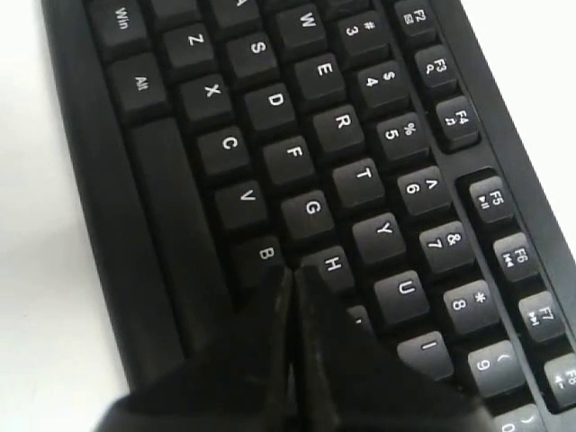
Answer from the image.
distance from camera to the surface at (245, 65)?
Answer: 0.148 metres
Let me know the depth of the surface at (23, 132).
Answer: 0.159 metres
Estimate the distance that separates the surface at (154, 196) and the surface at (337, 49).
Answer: 0.078 metres
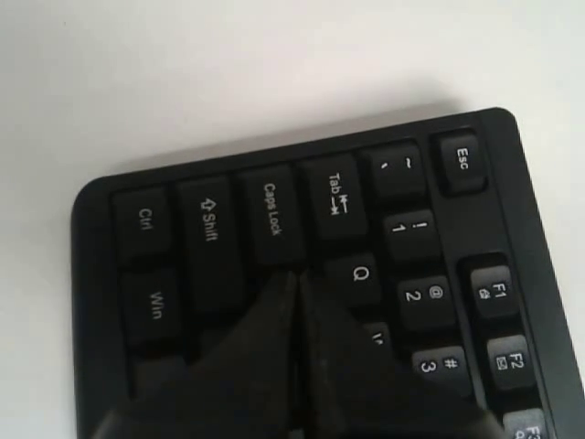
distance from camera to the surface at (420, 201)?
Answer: 0.131 metres
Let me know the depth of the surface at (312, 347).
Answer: 0.079 metres
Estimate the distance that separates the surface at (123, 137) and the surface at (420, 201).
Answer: 0.099 metres
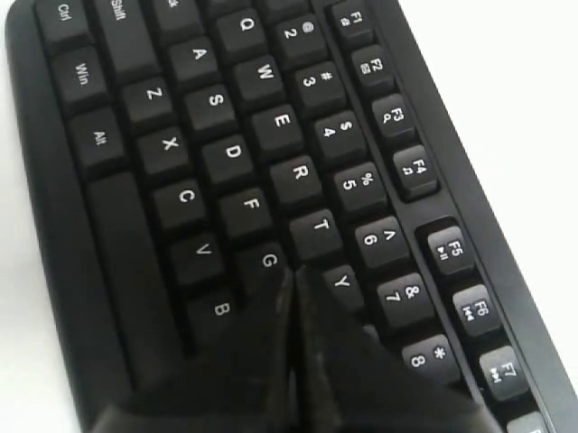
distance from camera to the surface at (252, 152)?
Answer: 0.149 metres
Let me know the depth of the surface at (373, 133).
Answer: 0.150 metres
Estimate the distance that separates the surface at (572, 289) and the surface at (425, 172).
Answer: 0.071 metres
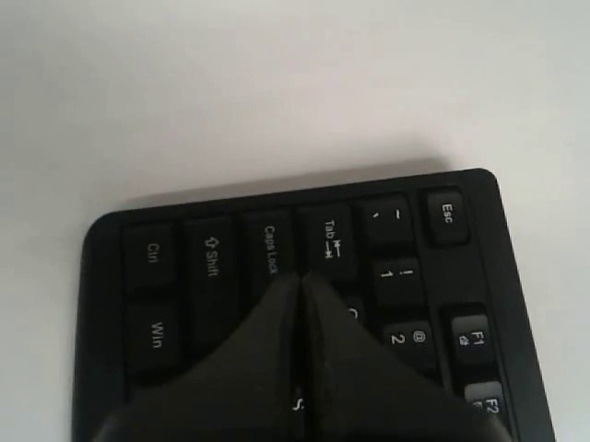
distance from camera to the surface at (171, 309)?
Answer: 0.141 metres
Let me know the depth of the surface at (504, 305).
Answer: 0.140 metres
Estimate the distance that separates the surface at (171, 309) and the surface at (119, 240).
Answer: 0.029 metres
